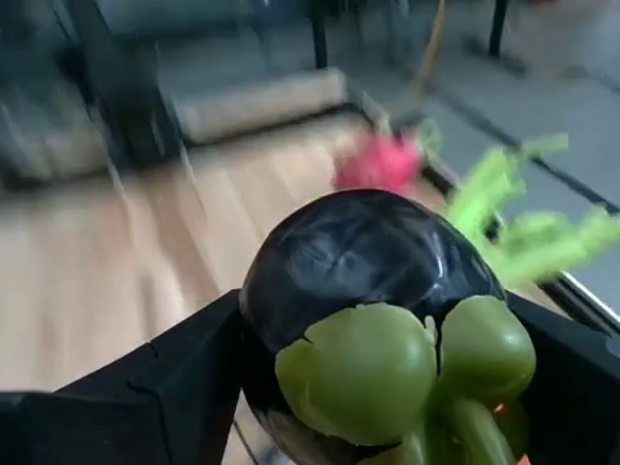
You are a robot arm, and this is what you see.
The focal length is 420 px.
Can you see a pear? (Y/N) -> N
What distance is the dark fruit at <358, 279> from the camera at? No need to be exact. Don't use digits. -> Three inches
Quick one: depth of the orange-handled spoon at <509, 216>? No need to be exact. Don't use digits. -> Not found
